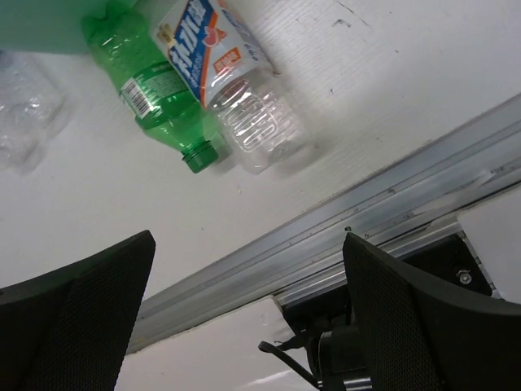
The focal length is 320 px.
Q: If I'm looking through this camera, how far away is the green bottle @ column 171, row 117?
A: It's 278 mm away.
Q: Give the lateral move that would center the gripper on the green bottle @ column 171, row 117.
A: Looks like 73 mm to the left.
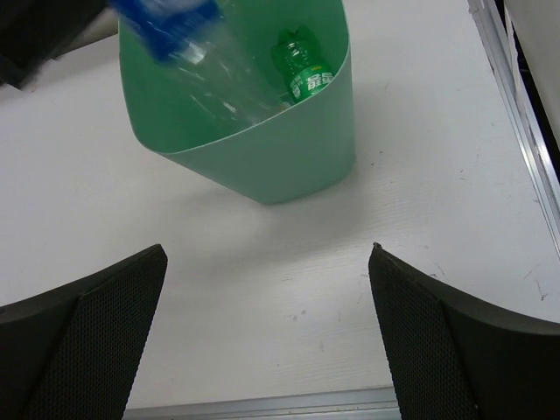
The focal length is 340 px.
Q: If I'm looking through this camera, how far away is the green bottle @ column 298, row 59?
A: It's 414 mm away.
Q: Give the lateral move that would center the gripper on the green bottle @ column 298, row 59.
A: Looks like 26 mm to the right.
